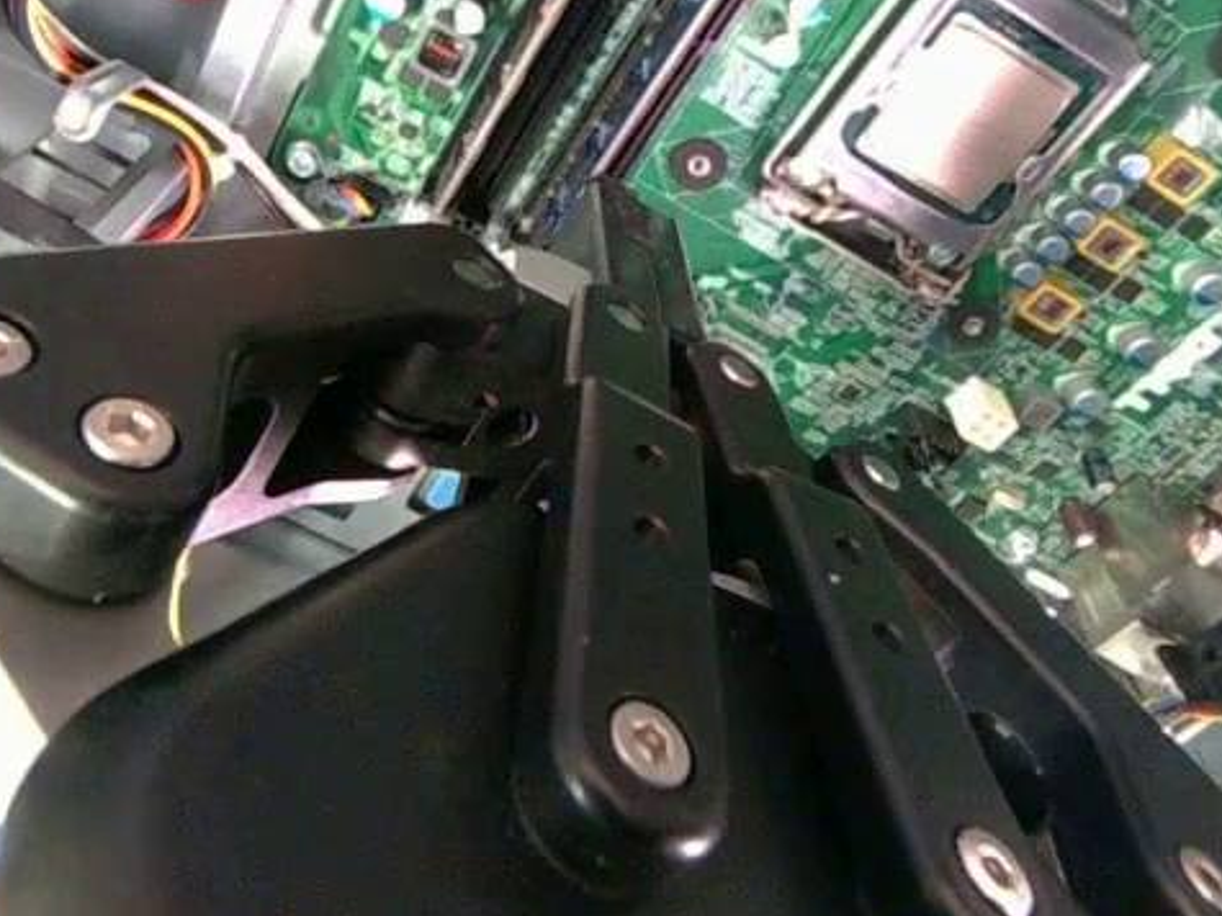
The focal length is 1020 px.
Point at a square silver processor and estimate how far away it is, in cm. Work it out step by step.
Location: (973, 104)
Opposite edges: (920, 187), (1013, 45)
Size in pixels = √((1013 − 920)² + (187 − 45)²) = 170 px
True size ≈ 3.2 cm
Distance from the camera = focal length × true size ÷ size in pixels = 1020 × 3.2 ÷ 170 = 19.2 cm
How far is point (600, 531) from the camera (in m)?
0.082
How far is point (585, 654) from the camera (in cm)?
6.9
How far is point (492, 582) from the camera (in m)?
0.082
